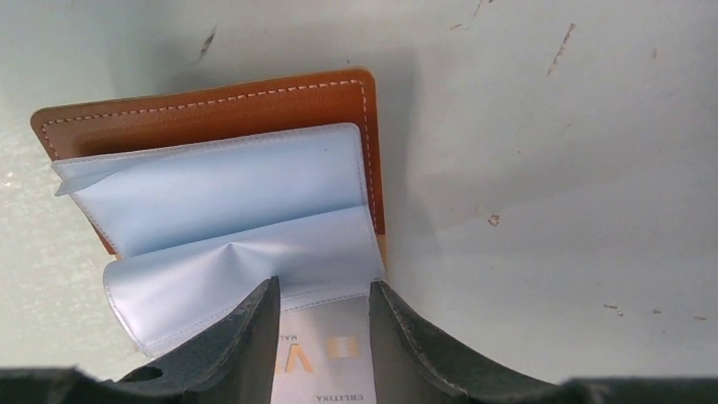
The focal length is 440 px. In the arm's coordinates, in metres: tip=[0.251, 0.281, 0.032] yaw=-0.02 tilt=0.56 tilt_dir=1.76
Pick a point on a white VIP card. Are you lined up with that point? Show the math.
White VIP card: pixel (322, 374)
Going straight down, the gripper lands at: (323, 287)
Gap right in the image ≈ -0.001 m
Gap up in the image ≈ -0.040 m
Image right, in the arm's axes = (cos(yaw), sin(yaw)) = (cos(-0.02), sin(-0.02)) = (1.000, -0.020)
Image up, in the arm's axes = (-sin(yaw), cos(yaw)) = (0.020, 1.000)
Move = gap right * image right + gap up * image up = -0.001 * (1.000, -0.020) + (-0.040) * (0.020, 1.000) = (-0.002, -0.040) m
New position = tip + move = (0.251, 0.281) + (-0.002, -0.040) = (0.249, 0.241) m
Length of the move = sqrt((-0.002)^2 + (-0.040)^2) = 0.040 m
Lined up (within 0.02 m)? 0.040 >= 0.02, so no
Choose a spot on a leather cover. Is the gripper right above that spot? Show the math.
Leather cover: pixel (322, 98)
Going straight down, the gripper lands at: (323, 287)
Gap right in the image ≈ 0.001 m
Gap up in the image ≈ 0.062 m
Image right, in the arm's axes = (cos(yaw), sin(yaw)) = (cos(-0.02), sin(-0.02)) = (1.000, -0.020)
Image up, in the arm's axes = (-sin(yaw), cos(yaw)) = (0.020, 1.000)
Move = gap right * image right + gap up * image up = 0.001 * (1.000, -0.020) + 0.062 * (0.020, 1.000) = (0.002, 0.062) m
New position = tip + move = (0.251, 0.281) + (0.002, 0.062) = (0.253, 0.343) m
Length of the move = sqrt(0.002^2 + 0.062^2) = 0.062 m
Lined up (within 0.02 m)? 0.062 >= 0.02, so no
